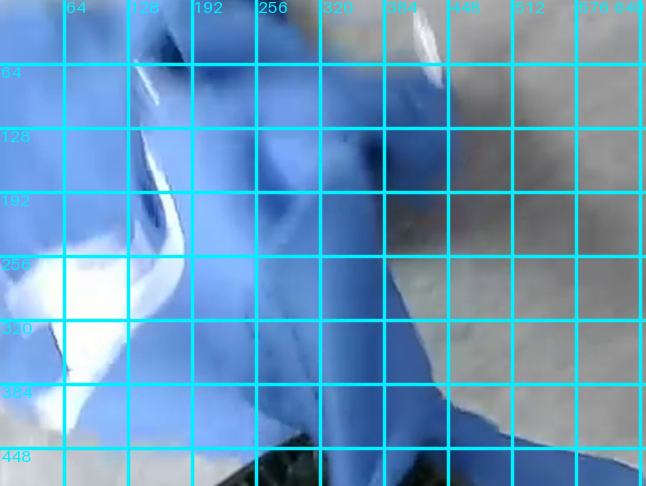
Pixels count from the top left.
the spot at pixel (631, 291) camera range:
262 mm
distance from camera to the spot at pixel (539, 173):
271 mm
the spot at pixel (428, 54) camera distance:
282 mm
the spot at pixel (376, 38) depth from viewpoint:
287 mm
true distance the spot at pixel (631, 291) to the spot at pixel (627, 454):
54 mm
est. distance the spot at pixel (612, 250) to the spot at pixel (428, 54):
91 mm
